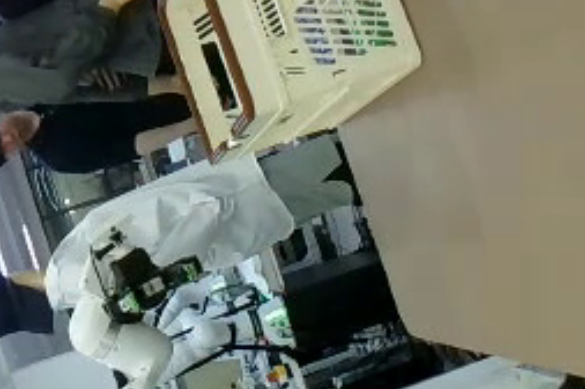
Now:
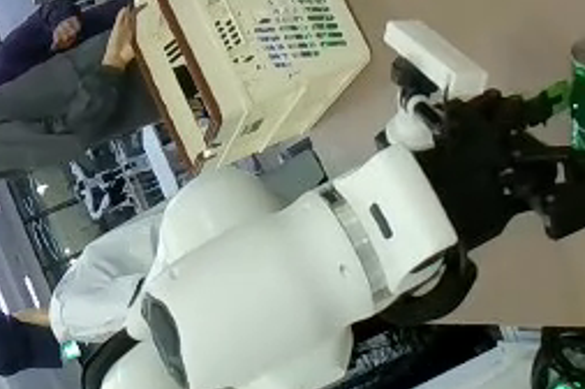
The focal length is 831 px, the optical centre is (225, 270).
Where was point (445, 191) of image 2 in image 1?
moved
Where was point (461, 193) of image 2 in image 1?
moved
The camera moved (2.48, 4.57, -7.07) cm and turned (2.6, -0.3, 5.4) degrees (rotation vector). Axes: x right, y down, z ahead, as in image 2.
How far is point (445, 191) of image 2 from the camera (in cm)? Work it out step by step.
Match in image 1: it moved, so can't triangulate
Depth ≈ 48.6 cm
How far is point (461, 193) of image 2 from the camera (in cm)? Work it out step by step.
Match in image 1: it moved, so can't triangulate
Depth ≈ 49.0 cm
